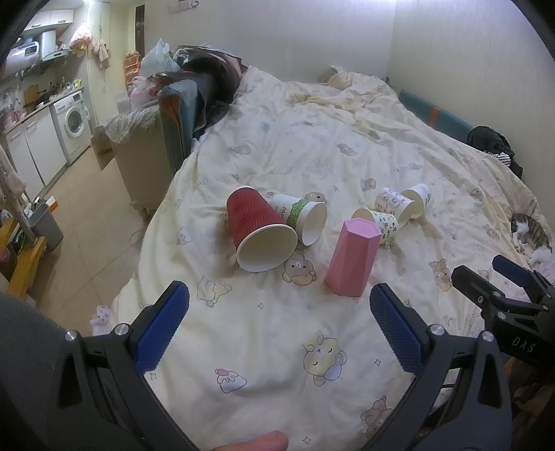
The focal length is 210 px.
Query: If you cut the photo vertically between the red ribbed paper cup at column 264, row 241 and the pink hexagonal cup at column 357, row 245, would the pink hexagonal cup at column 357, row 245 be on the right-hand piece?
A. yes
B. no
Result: A
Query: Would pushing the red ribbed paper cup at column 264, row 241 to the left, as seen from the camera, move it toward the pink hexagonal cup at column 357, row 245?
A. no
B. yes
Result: A
